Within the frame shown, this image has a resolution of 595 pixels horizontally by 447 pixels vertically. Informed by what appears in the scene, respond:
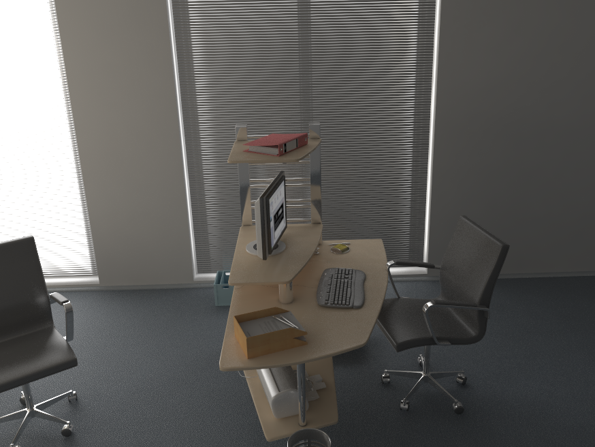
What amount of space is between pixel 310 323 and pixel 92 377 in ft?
5.67

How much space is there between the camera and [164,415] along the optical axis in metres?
3.66

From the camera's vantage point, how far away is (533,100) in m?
4.63

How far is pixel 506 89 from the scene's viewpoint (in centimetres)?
460

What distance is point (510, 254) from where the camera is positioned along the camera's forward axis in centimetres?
511

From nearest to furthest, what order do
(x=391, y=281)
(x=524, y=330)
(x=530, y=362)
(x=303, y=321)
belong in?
(x=303, y=321)
(x=391, y=281)
(x=530, y=362)
(x=524, y=330)

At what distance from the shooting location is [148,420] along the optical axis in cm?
363

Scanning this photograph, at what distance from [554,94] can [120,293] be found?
12.7ft

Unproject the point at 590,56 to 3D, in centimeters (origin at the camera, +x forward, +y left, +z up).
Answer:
(451, -222, 126)

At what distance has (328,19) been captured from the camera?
4.47 m

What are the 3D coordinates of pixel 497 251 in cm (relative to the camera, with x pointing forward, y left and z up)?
(330, -110, -15)

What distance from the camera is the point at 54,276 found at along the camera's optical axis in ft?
17.1

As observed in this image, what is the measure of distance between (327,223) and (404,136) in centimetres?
96

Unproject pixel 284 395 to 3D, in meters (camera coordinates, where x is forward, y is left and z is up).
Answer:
(3.13, 0.06, -0.88)

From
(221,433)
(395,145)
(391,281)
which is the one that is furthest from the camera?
(395,145)

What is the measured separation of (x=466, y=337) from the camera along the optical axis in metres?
3.44

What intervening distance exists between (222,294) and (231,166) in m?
1.02

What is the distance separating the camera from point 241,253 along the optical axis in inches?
144

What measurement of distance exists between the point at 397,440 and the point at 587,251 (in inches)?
108

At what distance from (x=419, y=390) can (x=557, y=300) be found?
1698 mm

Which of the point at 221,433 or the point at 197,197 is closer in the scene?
the point at 221,433

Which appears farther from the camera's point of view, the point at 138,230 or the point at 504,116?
the point at 138,230

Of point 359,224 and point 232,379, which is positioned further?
point 359,224
